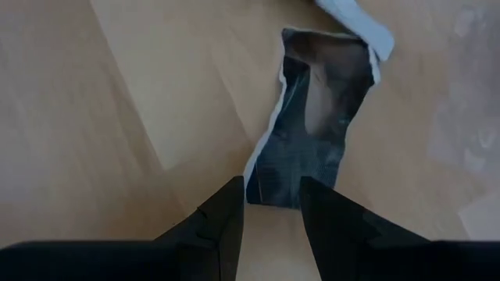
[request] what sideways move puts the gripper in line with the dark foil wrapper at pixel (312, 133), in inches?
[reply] About 0.8 in right, I think.
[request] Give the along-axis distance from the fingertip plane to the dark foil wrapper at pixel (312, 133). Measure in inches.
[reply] 0.9 in or so.
